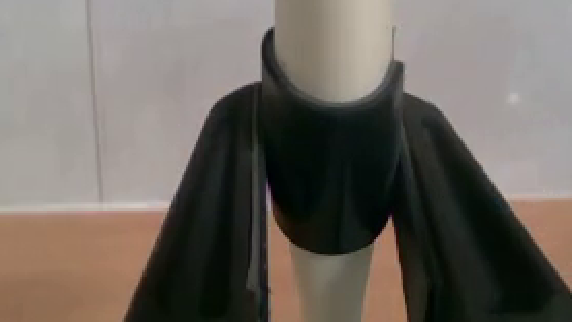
**Quick one: depth of pixel (48, 294)?**
approx. 0.57 meters

**Quick one: depth of pixel (527, 126)?**
approx. 0.75 meters

**Determine whether pixel (116, 159) is located at a distance greater than 1 meter from the camera. Return a boolean.**
false

**how far pixel (73, 219) from pixel (62, 265)**
approx. 0.07 meters

